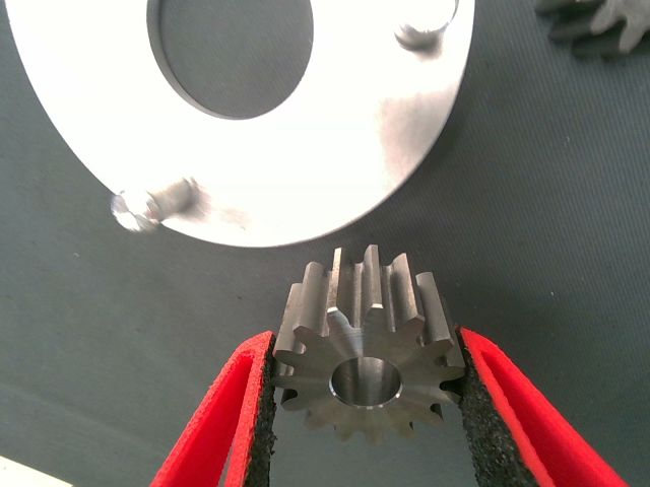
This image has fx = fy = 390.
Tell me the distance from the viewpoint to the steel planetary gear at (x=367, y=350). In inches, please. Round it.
3 inches, roughly.
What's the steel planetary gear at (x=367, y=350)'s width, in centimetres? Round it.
Around 4 centimetres across.
